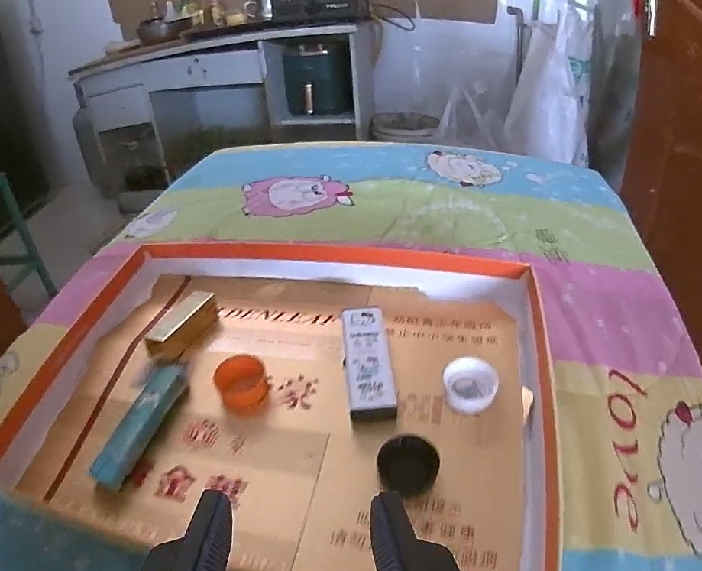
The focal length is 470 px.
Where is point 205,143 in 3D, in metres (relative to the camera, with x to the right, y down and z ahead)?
(-0.622, -0.651, 1.964)

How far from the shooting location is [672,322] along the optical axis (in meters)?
0.31

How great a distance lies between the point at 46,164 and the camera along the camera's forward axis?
2.45 m

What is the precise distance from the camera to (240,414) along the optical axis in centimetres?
24.8

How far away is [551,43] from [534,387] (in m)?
1.30

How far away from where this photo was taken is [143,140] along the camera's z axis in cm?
186.6

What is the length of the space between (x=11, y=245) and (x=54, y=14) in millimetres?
1344

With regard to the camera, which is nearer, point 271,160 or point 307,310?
point 307,310

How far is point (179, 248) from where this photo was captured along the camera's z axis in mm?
356

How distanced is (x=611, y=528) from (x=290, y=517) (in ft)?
0.53

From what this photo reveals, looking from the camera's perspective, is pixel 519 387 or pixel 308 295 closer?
pixel 519 387

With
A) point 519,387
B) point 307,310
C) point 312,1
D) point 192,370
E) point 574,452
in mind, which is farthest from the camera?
point 312,1

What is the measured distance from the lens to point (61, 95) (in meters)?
2.20

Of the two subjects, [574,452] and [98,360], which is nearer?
[574,452]

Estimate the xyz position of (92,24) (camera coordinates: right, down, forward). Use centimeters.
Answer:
(-128.1, -147.5, 195.8)

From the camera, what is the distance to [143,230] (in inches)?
18.02

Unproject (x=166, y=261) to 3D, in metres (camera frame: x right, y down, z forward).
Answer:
(-0.149, -0.023, 0.364)

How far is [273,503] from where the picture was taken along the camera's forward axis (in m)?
0.21

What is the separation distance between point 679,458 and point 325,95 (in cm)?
170.2

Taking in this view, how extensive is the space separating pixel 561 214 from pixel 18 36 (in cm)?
296.2

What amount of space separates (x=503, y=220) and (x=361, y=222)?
0.445 feet

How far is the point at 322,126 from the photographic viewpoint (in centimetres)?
174.9

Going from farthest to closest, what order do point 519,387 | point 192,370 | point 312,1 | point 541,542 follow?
point 312,1, point 192,370, point 519,387, point 541,542
